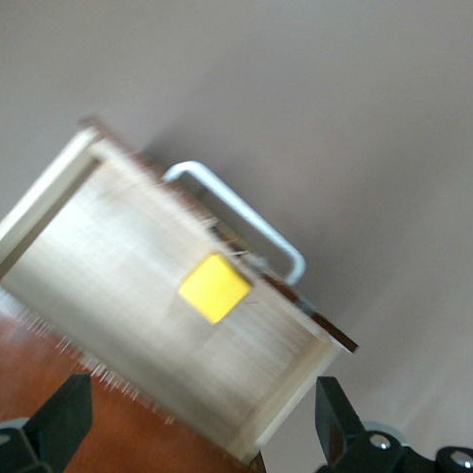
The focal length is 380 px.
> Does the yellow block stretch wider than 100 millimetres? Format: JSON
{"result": false}
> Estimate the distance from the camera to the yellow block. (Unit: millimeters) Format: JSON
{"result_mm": 370}
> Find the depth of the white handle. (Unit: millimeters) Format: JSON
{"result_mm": 418}
